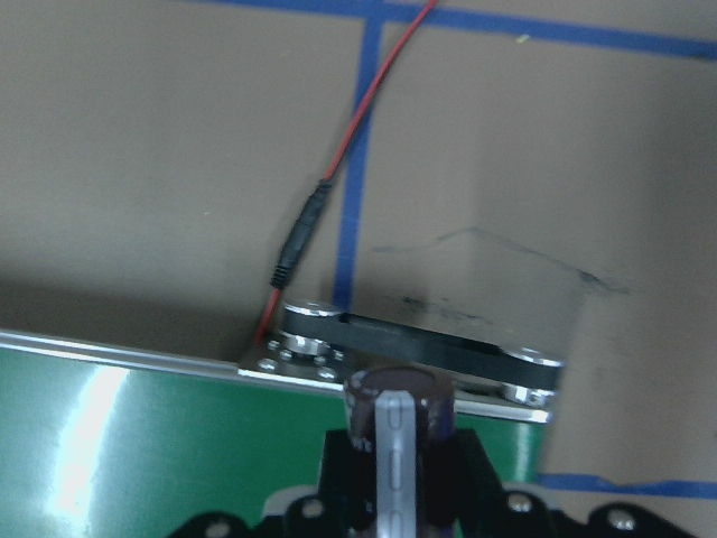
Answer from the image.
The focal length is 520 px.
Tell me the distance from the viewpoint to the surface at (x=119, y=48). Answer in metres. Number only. 0.258
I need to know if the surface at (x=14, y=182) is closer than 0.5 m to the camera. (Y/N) Y
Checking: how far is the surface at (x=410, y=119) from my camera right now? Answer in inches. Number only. 10.5
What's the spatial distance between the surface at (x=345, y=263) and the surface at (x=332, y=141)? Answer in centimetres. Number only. 6.3
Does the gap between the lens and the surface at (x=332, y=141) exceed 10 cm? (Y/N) Y
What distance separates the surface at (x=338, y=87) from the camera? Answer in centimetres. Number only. 26.4
